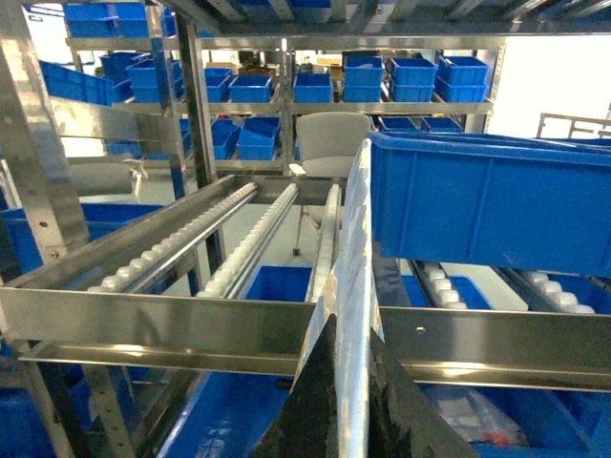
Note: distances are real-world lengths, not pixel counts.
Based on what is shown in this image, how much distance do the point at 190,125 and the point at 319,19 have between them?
47.8cm

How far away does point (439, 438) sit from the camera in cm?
6.3

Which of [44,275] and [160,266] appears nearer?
[44,275]

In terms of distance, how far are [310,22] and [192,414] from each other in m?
1.068

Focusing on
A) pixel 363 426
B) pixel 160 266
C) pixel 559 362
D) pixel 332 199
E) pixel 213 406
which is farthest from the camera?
pixel 332 199

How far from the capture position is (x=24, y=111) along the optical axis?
50.0 centimetres

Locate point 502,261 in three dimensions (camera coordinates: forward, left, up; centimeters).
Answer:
(56.9, -27.9, -3.6)

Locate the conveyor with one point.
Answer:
[191, 329]

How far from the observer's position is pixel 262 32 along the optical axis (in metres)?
1.111

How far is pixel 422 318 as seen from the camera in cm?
44.4

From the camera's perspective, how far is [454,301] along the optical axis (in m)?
0.510

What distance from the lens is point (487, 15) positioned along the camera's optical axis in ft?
3.400

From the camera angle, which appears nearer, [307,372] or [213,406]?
[307,372]

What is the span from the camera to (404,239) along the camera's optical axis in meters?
0.569

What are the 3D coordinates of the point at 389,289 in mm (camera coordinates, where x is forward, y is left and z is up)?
(491, -96, -66)

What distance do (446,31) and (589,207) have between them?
0.754 meters

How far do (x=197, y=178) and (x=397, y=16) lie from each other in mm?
733

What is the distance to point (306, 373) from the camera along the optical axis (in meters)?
0.074
